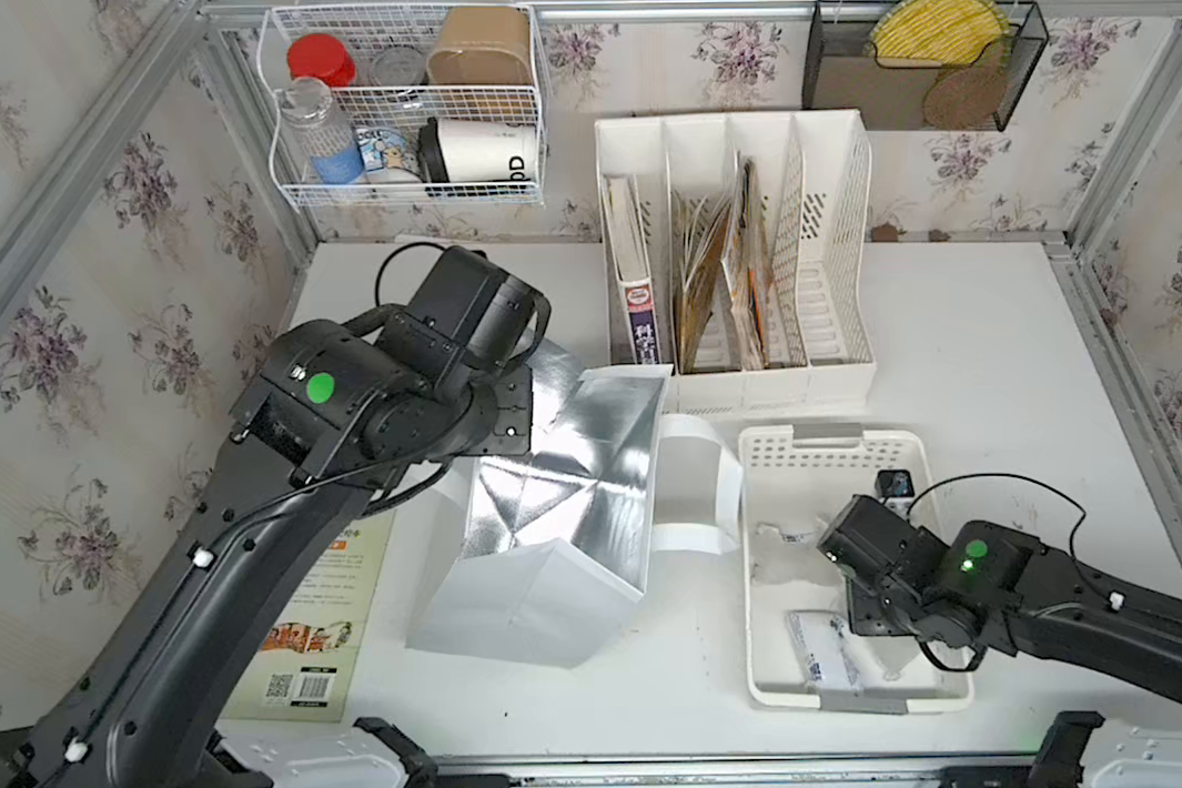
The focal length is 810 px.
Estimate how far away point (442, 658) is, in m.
0.829
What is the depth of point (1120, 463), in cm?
99.9
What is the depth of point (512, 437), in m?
0.571
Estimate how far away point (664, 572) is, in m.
0.879
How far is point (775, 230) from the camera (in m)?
1.127
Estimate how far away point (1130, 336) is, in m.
1.174
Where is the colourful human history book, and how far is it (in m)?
(750, 302), 0.912 m
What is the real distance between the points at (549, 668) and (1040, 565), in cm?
49.9
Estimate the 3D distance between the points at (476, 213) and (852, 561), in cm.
81.5
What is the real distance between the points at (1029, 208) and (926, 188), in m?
0.175
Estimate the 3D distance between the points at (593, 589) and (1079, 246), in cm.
98.9
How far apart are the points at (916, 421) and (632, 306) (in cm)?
42.7
